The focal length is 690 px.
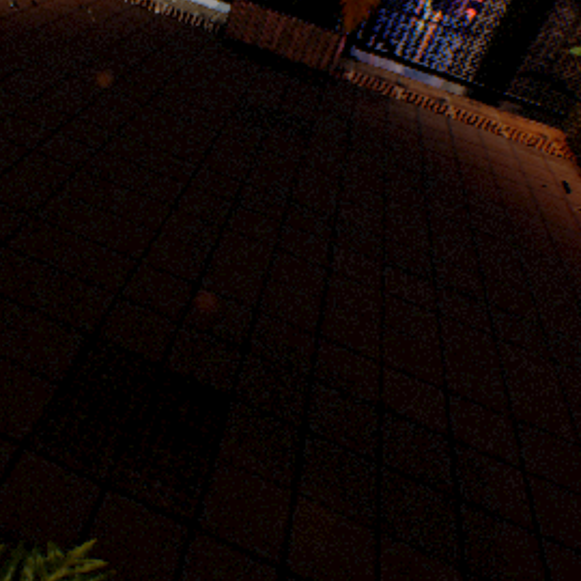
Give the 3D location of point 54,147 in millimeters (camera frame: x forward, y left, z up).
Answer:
(3665, 1334, 814)

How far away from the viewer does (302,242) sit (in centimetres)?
386

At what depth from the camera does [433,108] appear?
6741 mm

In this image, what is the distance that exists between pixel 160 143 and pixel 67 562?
11.7 feet

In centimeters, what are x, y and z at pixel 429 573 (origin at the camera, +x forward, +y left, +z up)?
(250, -40, -86)

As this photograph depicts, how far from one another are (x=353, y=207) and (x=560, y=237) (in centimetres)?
162

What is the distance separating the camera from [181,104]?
479 cm

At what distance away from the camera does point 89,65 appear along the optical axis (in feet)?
15.6

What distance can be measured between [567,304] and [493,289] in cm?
47

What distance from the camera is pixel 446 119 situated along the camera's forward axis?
21.7ft

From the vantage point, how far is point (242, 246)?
11.8ft

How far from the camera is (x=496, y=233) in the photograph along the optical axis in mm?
4874

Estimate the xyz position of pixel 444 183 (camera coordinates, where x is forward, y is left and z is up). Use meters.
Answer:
(5.28, -1.07, 0.82)

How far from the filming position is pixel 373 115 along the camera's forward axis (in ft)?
19.8

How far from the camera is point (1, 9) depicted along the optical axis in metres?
5.06
